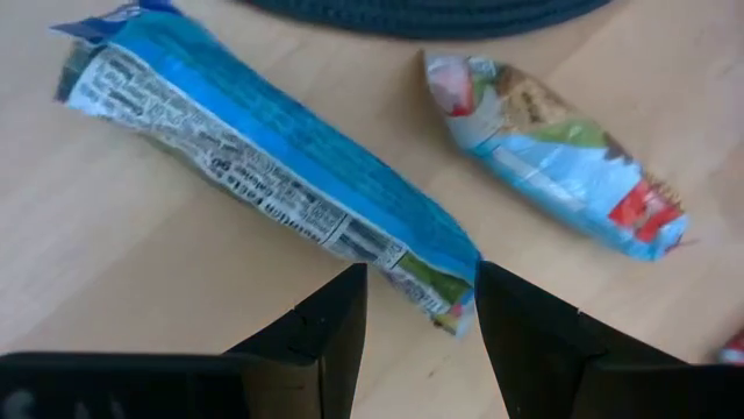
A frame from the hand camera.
Input: If the arm must grab whichever item is horizontally nearer the right edge of the image, which does it take, the multicoloured bar near (552, 157) or the blue granola bar near (267, 163)?
Output: The multicoloured bar.
Input: To set a sponge in the same half of the image as the multicoloured bar near (552, 157), should the robot put it in the right or left half?
Output: Right.
